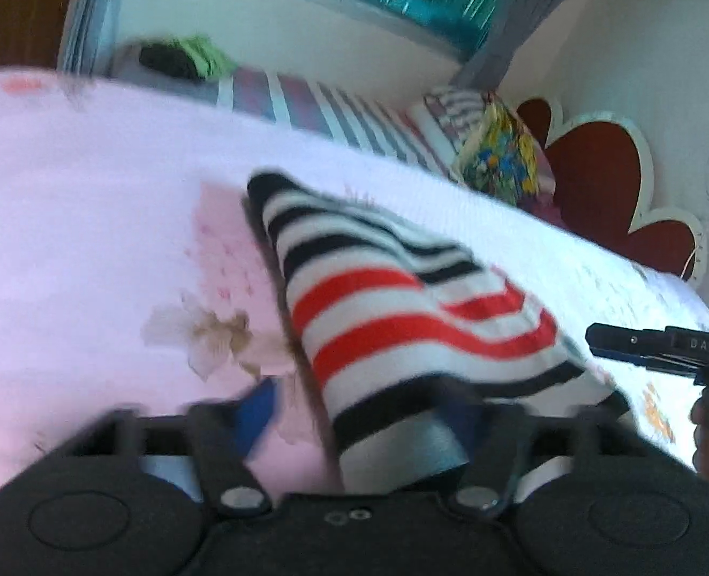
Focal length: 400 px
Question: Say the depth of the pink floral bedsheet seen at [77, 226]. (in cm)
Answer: 21.2 centimeters

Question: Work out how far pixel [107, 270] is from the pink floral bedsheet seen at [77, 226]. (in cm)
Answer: 4.5 centimeters

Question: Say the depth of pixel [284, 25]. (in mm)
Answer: 1368 millimeters

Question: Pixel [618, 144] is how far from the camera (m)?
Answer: 1.338 meters

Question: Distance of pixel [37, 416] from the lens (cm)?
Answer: 12.9 centimeters

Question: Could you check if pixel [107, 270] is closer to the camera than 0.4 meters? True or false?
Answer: true

